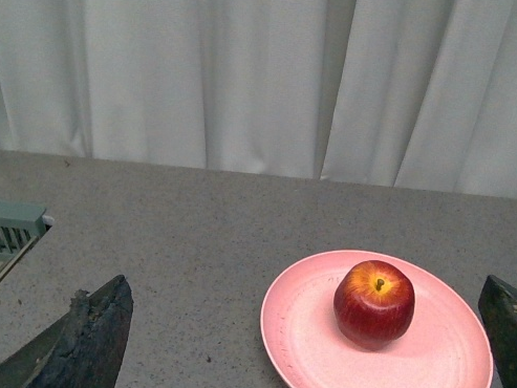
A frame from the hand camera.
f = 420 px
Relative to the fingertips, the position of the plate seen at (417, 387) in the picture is lower.
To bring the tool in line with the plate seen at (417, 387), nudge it right.
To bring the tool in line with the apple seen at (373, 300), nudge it right.
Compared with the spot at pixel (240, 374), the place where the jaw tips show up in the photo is higher.
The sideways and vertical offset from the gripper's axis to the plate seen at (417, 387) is 13.7 cm to the right and 27.2 cm down.
